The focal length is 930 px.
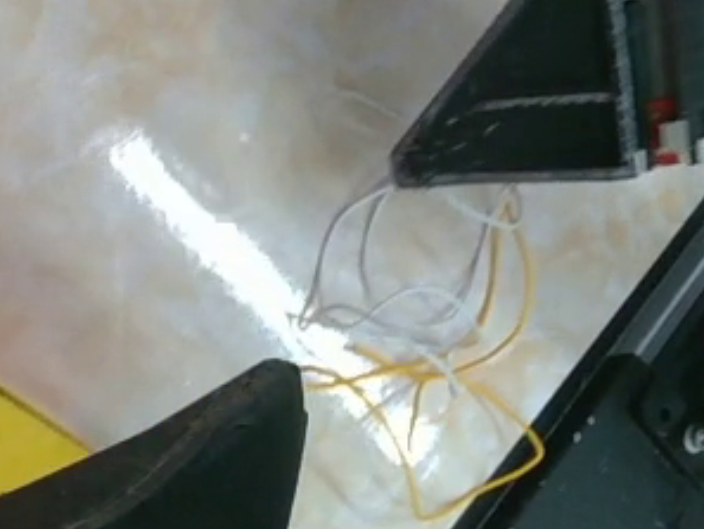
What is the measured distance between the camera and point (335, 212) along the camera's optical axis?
1.154 feet

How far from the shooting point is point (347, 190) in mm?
354

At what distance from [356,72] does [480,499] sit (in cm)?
17.5

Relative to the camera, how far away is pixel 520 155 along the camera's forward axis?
0.27m

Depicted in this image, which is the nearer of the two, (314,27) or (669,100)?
(669,100)

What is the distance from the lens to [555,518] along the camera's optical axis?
0.38 m

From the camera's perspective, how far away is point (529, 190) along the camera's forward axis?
389mm

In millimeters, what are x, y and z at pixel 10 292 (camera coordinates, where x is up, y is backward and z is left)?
(-9, -305, 103)

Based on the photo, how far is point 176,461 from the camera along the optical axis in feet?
0.34

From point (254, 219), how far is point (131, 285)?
0.05 metres

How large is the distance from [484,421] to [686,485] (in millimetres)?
110

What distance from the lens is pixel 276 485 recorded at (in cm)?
13.8

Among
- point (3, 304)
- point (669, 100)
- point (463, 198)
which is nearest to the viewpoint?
point (669, 100)

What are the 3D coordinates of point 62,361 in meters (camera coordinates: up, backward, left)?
(-0.030, -0.309, 0.089)

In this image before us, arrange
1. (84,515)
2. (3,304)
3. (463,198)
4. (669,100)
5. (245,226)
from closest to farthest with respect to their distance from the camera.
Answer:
(84,515), (669,100), (3,304), (245,226), (463,198)

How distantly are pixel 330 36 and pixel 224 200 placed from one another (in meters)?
0.08

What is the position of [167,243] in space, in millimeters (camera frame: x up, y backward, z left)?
(7, -326, 60)

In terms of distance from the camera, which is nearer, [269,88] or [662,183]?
[269,88]

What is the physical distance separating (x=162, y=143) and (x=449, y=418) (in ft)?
0.48

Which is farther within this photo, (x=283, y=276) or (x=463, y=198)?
(x=463, y=198)

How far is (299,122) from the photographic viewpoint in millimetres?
349

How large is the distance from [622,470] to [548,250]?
102 mm

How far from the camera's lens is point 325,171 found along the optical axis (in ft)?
1.15
